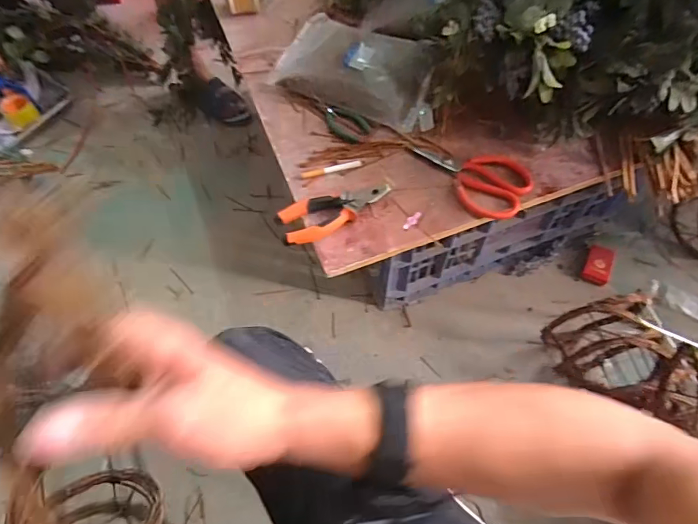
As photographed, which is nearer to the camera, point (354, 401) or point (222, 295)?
point (354, 401)

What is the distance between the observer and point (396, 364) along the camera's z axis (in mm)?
945

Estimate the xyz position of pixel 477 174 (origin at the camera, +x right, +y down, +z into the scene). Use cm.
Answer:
(17.5, -11.6, 62.4)

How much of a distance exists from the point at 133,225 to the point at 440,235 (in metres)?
0.858

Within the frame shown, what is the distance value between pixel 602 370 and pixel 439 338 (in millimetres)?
344

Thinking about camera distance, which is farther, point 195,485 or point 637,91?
point 195,485

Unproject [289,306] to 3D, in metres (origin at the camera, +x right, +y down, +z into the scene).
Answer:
(-0.139, 0.106, 1.008)

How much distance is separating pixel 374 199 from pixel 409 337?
45.4 cm

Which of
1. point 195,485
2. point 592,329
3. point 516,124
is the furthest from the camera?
point 592,329

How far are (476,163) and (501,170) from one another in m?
0.039

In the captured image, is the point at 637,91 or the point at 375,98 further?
the point at 375,98

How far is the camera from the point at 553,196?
621 mm

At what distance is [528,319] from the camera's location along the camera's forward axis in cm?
100.6

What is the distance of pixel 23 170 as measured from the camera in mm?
1152

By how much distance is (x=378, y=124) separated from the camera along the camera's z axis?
0.673m

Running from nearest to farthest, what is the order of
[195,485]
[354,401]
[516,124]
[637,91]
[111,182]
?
[354,401], [637,91], [516,124], [195,485], [111,182]

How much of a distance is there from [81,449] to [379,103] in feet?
1.978

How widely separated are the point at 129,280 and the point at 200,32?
635mm

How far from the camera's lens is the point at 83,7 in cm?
142.7

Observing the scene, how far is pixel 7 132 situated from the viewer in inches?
49.03

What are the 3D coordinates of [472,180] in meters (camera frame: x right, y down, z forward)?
(0.166, -0.107, 0.614)

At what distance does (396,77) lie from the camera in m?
0.698

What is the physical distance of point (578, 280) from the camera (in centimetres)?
104.5
